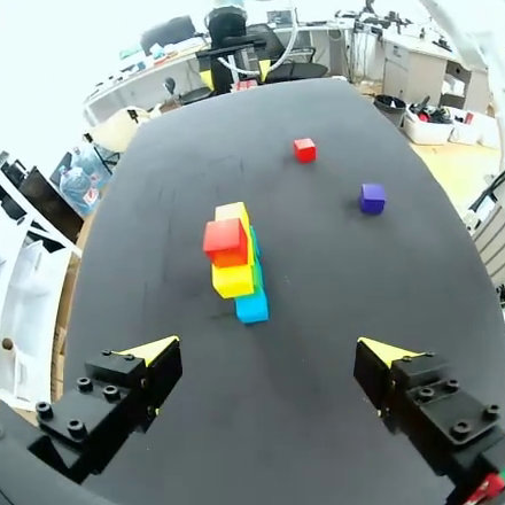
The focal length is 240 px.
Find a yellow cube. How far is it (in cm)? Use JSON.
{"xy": [231, 281], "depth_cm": 20.3}
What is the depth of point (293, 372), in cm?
23.7
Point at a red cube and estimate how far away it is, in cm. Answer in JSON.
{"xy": [226, 241], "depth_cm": 19.0}
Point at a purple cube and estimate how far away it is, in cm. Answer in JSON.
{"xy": [372, 193], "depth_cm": 30.3}
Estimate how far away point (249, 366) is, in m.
0.25
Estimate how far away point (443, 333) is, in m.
0.22
